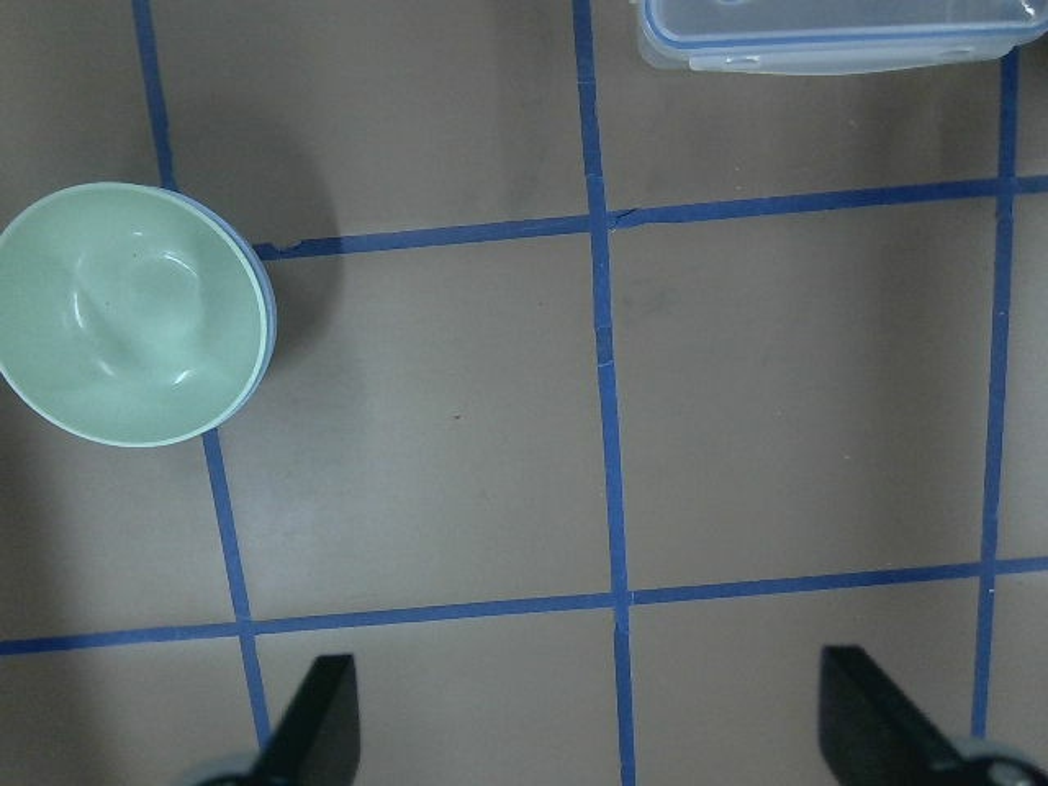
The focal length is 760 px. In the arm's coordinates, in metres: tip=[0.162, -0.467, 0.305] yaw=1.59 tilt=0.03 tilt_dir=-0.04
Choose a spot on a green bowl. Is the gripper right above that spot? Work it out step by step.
Green bowl: at (123, 313)
Going straight down, the gripper lands at: (548, 414)
Error right in the picture ≈ -0.245 m
Error up in the picture ≈ 0.070 m
Picture right, in the arm's axes = (cos(yaw), sin(yaw)) = (cos(1.59), sin(1.59)) = (-0.019, 1.000)
Picture up, in the arm's axes = (-sin(yaw), cos(yaw)) = (-1.000, -0.019)
Move = error right · picture right + error up · picture up = -0.245 · (-0.019, 1.000) + 0.070 · (-1.000, -0.019) = (-0.065, -0.246) m
Goal = tip + move = (0.162, -0.467) + (-0.065, -0.246) = (0.097, -0.713) m
Length of the move = √((-0.065)² + (-0.246)²) = 0.254 m
Lined up (within 0.02 m)? 0.254 ≥ 0.02, so no
